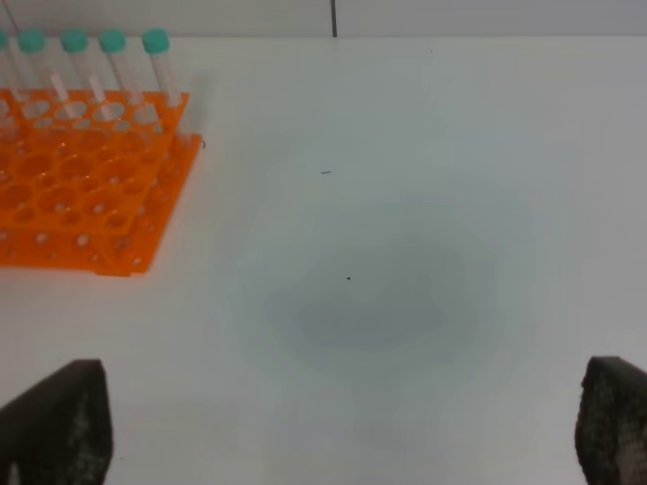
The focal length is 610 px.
[request] Quick one: the white tabletop at x=404, y=202 nearer the lens than the spot at pixel x=576, y=355?
A: No
B: Yes
[reply] A
[request] How far off is the spot at pixel x=407, y=318 from the spot at pixel x=553, y=259?
A: 0.081 metres
B: 0.052 metres
C: 0.125 metres
D: 0.034 metres
[reply] C
[request] Quick one: the spot at pixel x=553, y=259 nearer the lens than the spot at pixel x=245, y=56?
A: Yes
B: No
[reply] A
[request] distance the spot at pixel x=474, y=269 and the white tabletop at x=404, y=202
A: 0.087 metres
B: 0.046 metres
[reply] A
